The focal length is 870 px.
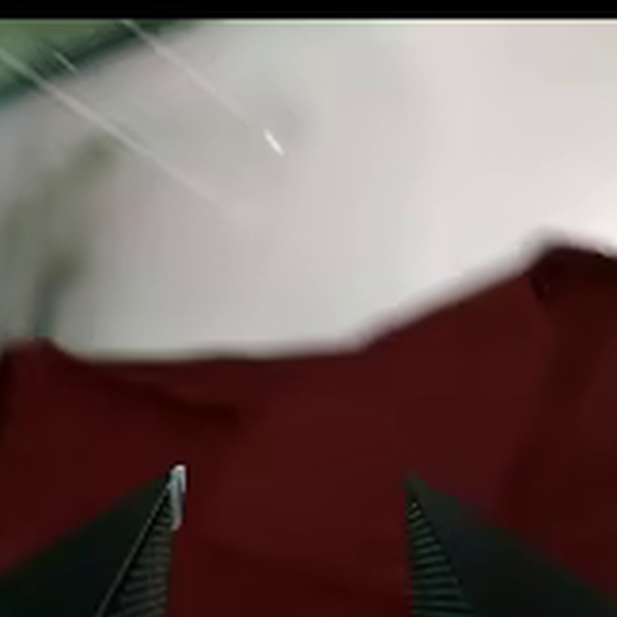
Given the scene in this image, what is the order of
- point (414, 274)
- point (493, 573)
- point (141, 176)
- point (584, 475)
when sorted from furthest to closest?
1. point (141, 176)
2. point (414, 274)
3. point (584, 475)
4. point (493, 573)

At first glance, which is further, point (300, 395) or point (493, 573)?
point (300, 395)

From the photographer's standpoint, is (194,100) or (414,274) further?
(194,100)

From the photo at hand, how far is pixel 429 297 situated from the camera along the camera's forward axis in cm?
48.6

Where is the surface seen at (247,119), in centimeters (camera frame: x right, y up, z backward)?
(-4.6, 14.3, -67.0)

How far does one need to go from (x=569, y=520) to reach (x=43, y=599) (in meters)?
0.290

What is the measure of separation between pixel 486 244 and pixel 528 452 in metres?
0.147

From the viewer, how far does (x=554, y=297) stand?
0.410 m

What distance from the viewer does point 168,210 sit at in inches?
26.89

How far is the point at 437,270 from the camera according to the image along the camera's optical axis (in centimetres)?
49.4

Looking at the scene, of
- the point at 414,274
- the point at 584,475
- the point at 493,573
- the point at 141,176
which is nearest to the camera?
the point at 493,573

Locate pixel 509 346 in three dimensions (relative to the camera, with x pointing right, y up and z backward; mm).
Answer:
(94, -18, -408)

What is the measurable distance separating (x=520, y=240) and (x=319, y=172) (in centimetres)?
17.1

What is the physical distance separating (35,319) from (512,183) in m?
0.431

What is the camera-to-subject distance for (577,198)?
466 mm

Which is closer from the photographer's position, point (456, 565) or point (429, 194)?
point (456, 565)

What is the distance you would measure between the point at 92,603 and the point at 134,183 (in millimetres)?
646

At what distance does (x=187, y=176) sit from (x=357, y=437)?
0.331 meters

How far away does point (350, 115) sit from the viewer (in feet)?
1.979

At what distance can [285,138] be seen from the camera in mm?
632

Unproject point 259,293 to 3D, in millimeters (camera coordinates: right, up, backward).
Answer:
(-32, 10, -574)

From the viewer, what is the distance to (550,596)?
0.113 meters

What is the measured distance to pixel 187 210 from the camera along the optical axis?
66.7 centimetres
